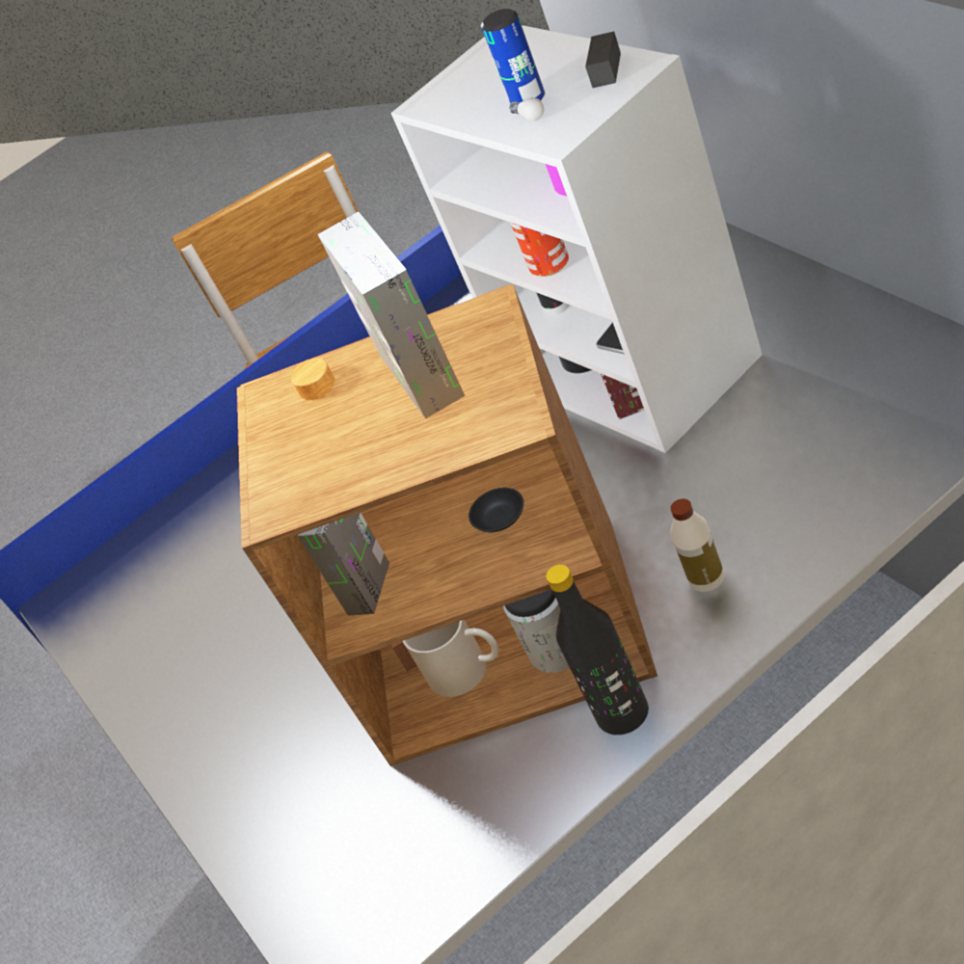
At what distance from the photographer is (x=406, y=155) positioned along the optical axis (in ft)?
16.469

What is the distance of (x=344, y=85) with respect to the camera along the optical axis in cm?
532.7

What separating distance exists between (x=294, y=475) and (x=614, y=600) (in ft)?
1.851

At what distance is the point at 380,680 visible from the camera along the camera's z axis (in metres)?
2.179

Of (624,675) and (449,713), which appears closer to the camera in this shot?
(624,675)

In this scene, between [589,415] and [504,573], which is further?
[589,415]

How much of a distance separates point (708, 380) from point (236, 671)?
34.80 inches

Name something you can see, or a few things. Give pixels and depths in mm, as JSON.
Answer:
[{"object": "can", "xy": [512, 56], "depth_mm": 2034}, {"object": "mug", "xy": [451, 659], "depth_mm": 2083}]

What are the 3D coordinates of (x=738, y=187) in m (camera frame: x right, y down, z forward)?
(0.454, -0.520, 2.599)

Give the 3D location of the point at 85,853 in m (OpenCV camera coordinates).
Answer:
(-0.902, 0.845, 3.344)

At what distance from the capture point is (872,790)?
176.3 cm

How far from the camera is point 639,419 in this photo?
2.404m

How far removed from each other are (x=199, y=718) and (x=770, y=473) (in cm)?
96.1

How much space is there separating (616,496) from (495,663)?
0.351 m

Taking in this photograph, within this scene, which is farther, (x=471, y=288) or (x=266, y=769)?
(x=471, y=288)

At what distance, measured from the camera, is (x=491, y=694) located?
211.5cm

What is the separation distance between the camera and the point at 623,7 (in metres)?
2.523

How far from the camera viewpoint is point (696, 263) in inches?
88.07
